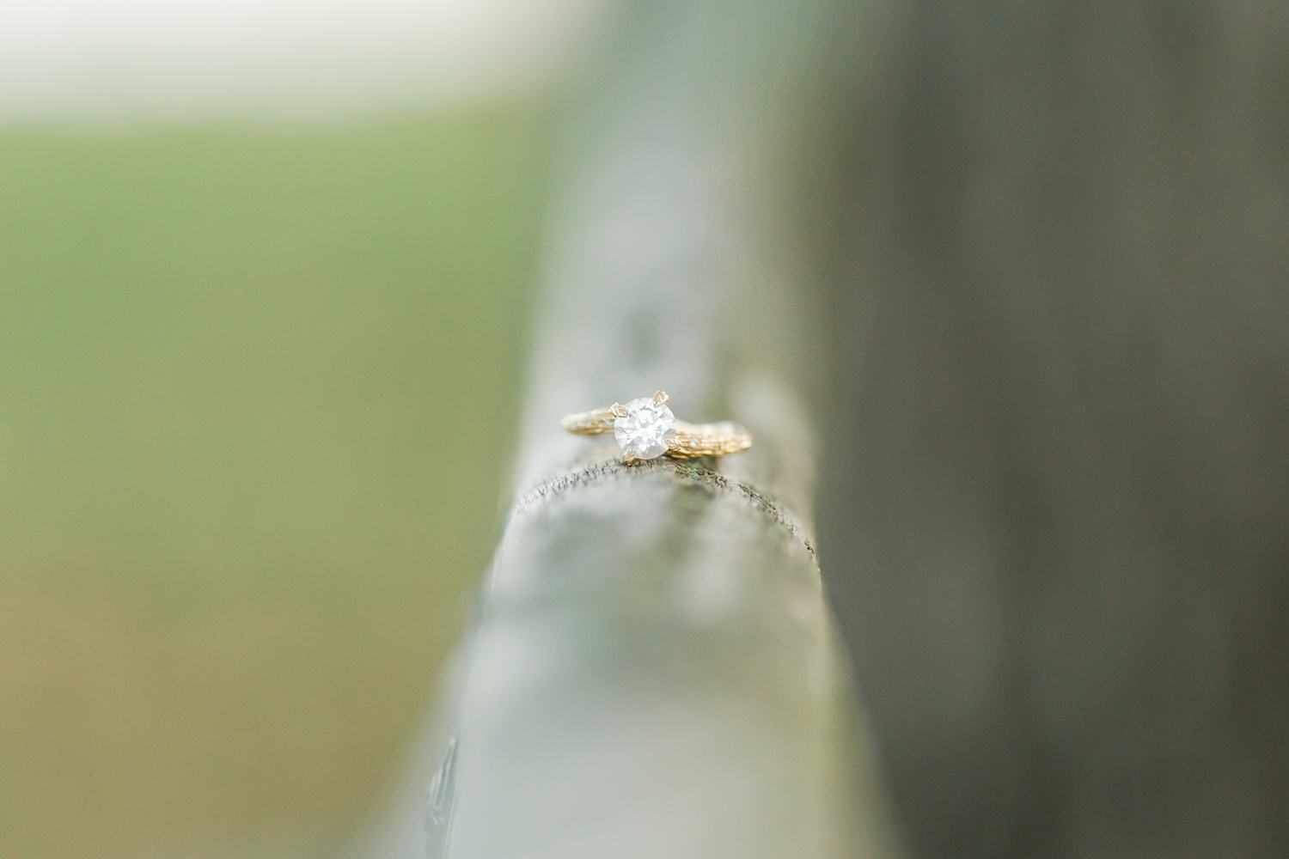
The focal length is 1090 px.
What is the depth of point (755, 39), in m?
0.156
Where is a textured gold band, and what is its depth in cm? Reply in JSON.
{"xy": [683, 434], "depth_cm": 10.9}
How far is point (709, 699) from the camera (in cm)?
8.9
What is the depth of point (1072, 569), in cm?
10.7
